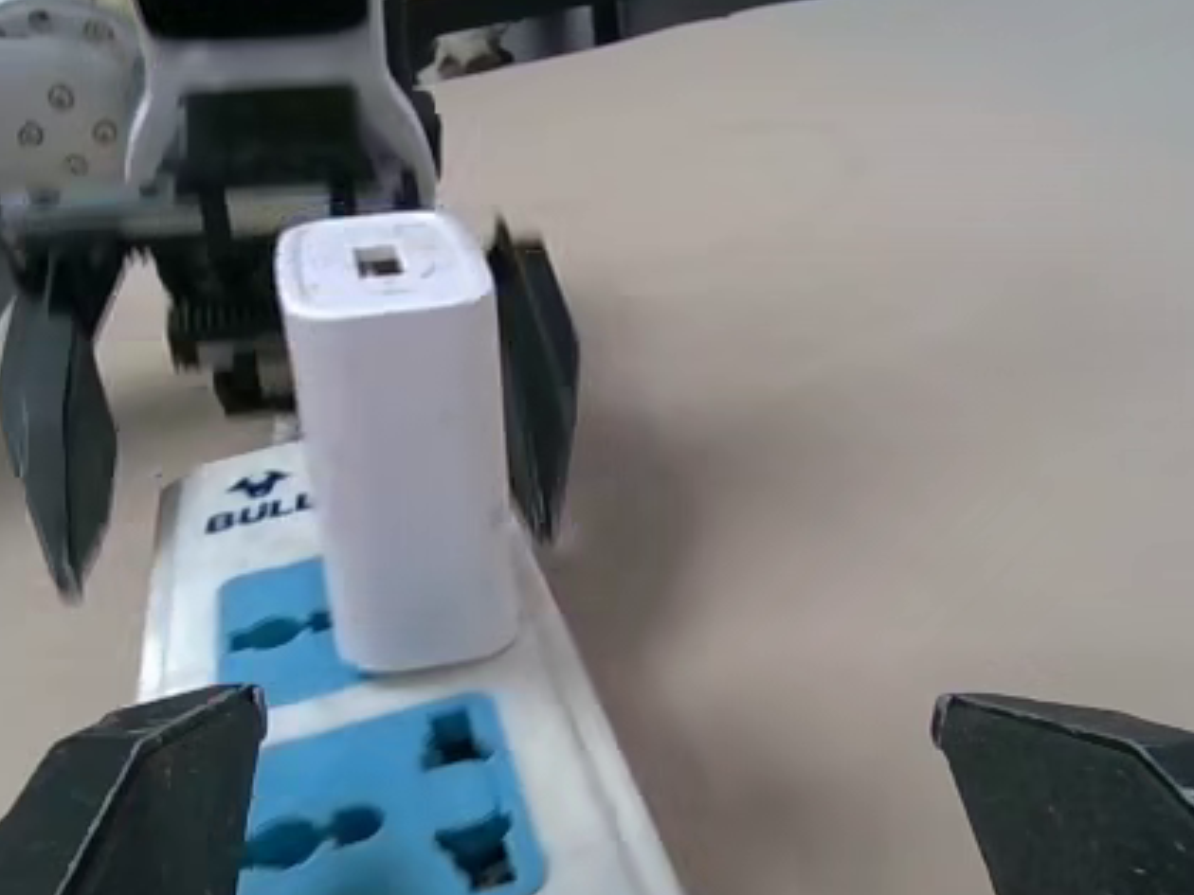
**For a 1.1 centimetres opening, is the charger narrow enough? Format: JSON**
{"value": false}

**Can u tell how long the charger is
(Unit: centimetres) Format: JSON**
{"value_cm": 6.0}

